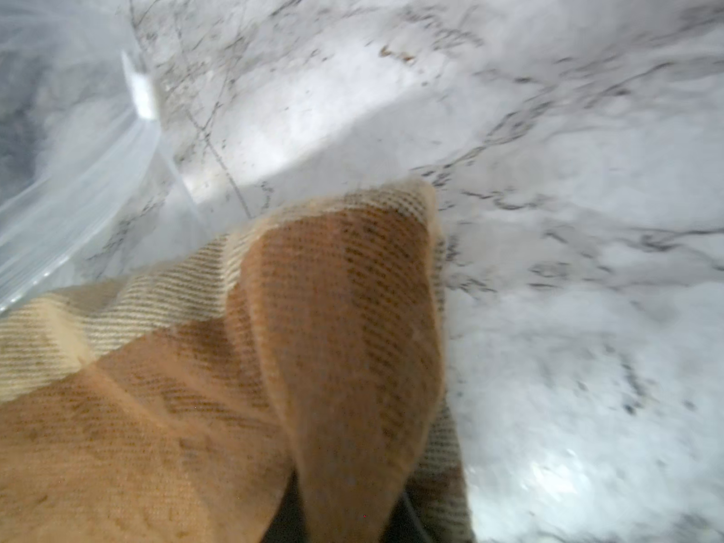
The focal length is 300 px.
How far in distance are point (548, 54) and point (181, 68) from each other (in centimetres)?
19.8

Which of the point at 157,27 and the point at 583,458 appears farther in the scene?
the point at 157,27

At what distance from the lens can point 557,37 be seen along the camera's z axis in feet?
0.430

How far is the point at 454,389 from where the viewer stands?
0.138 m

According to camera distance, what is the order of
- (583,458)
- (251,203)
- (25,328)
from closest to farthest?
(25,328) → (583,458) → (251,203)

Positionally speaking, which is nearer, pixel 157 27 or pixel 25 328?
pixel 25 328

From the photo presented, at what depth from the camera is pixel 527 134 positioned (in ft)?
0.436

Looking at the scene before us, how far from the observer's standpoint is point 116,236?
18.9cm

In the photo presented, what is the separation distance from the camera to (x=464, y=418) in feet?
0.450

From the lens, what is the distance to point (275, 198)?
16.1 centimetres

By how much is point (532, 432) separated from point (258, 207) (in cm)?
16.2

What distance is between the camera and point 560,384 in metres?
0.128

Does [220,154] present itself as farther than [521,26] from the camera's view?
Yes

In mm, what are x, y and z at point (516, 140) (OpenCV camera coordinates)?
(66, -53, 134)

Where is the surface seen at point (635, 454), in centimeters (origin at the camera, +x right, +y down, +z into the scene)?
(10.4, 6.5, 12.2)

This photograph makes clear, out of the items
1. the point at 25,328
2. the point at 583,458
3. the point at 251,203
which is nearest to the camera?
the point at 25,328

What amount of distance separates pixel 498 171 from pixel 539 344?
0.231ft

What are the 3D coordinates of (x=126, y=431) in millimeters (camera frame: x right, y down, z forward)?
(-83, 53, 104)

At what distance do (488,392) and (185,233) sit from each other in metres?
0.179

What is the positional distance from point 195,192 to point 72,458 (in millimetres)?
127

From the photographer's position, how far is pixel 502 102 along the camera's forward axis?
135mm

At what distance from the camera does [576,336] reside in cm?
12.7

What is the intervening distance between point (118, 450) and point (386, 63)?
0.187m
